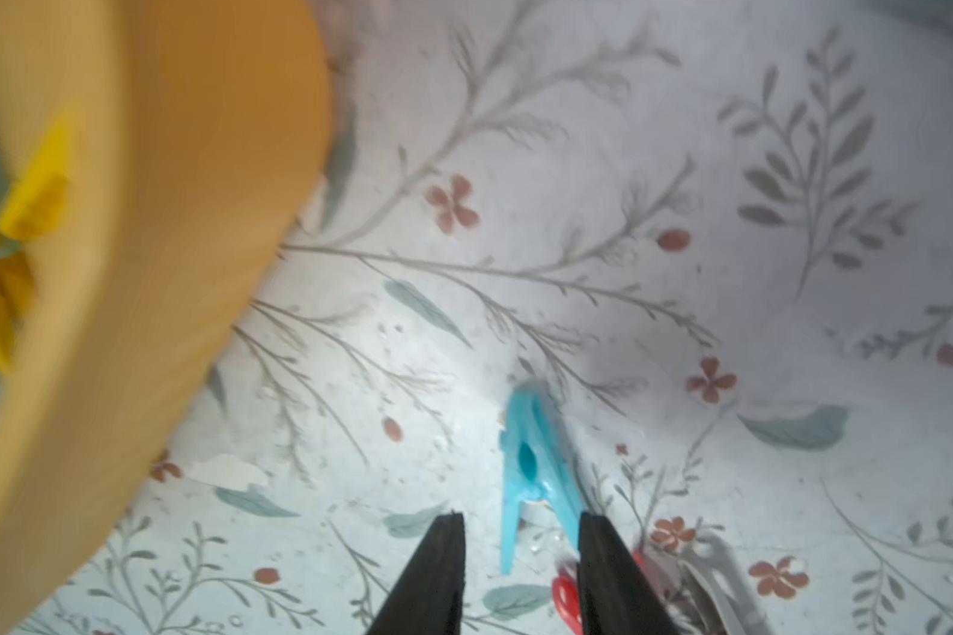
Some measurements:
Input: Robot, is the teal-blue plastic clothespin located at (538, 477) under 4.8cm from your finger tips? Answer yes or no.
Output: Yes
